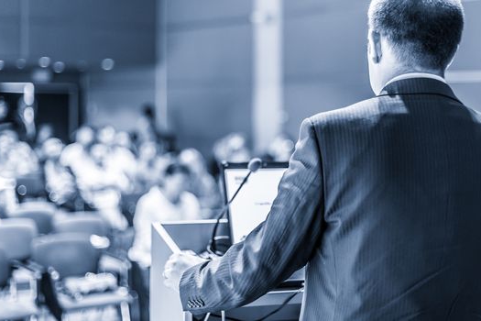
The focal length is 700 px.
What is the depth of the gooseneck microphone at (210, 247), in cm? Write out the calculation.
Opposite edges: (256, 157), (209, 255)
Actual size parallel to the image plane: about 35.8 cm
Apparent size = sqrt((256 - 209)^2 + (255 - 157)^2) = 109 px
Depth = focal length * actual size / apparent size = 700 * 35.8 / 109 = 229.9 cm
